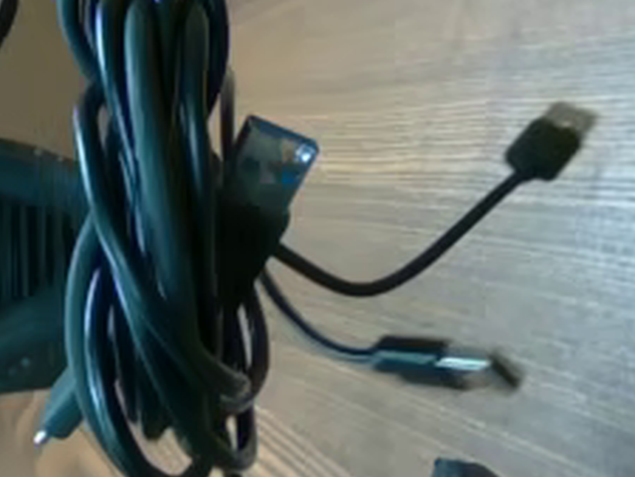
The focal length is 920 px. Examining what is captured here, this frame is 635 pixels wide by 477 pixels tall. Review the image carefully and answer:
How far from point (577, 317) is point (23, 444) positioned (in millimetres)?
629

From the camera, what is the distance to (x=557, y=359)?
0.308 metres

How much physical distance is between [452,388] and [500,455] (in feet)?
0.118

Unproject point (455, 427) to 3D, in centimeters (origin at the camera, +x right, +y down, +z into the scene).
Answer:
(4.8, 6.7, 33.9)

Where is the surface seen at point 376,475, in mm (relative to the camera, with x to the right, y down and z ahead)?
(22, 92, 369)

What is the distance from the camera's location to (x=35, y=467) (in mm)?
753

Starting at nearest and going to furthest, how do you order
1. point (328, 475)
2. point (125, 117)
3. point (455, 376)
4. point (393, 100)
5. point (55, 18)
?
1. point (125, 117)
2. point (455, 376)
3. point (328, 475)
4. point (393, 100)
5. point (55, 18)

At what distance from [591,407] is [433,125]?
0.154 m

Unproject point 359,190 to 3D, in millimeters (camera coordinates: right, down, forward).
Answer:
(19, -23, 438)

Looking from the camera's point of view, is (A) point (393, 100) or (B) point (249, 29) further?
(B) point (249, 29)

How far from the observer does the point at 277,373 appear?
454 millimetres

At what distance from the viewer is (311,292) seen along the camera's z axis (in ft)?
1.477

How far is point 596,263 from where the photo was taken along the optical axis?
304 mm

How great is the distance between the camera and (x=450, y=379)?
34.7 centimetres

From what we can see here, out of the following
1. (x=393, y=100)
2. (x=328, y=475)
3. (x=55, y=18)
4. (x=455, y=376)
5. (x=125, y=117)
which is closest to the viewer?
(x=125, y=117)

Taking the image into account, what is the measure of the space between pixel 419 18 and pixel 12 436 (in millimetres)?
598

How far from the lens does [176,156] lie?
0.453ft

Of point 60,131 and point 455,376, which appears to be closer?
point 455,376

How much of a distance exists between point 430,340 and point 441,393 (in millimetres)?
23

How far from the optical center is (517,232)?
0.339 metres

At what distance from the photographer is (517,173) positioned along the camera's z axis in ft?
1.139

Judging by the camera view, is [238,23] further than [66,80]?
No
